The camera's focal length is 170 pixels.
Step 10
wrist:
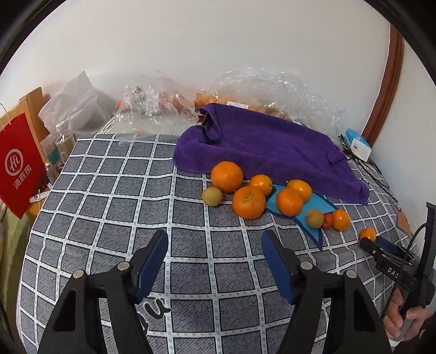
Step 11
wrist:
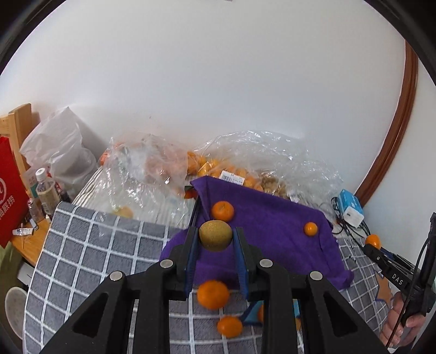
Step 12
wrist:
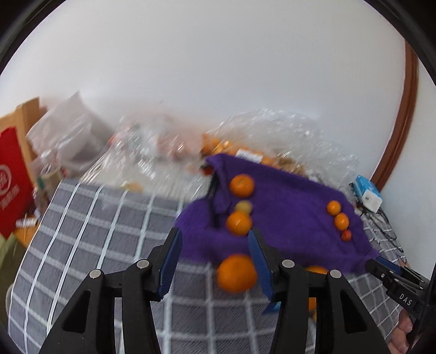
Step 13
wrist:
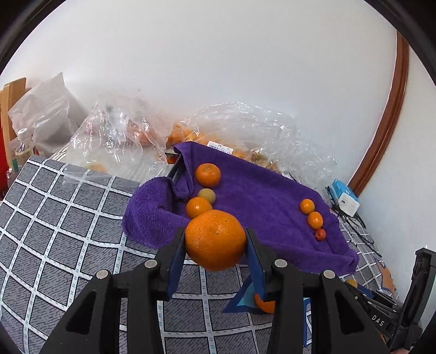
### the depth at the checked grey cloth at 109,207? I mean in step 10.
17.8 cm.

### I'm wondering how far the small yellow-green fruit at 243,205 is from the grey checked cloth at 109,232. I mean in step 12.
18.7 cm.

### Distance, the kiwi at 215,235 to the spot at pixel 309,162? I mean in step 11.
43.3 cm.

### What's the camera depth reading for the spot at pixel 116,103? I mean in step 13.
25.0 cm.

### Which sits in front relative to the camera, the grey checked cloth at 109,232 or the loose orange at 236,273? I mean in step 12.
The loose orange.

